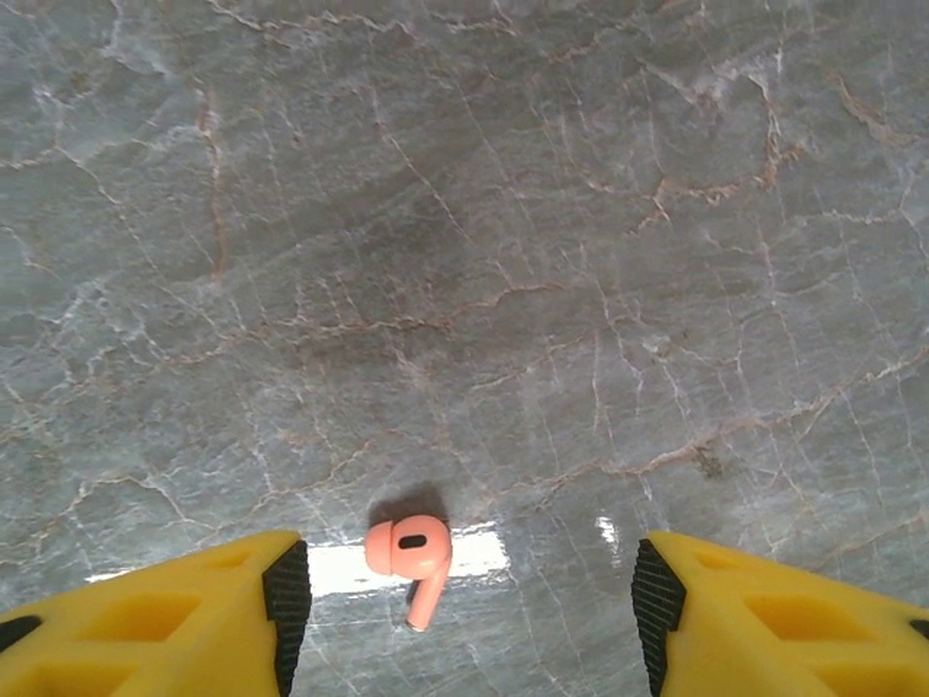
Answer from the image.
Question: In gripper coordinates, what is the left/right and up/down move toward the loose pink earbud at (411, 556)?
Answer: Left by 1.5 centimeters, down by 3.3 centimeters.

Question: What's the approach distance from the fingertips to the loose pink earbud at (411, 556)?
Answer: 3.2 centimeters.

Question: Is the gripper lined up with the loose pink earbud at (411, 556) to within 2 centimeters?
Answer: No.

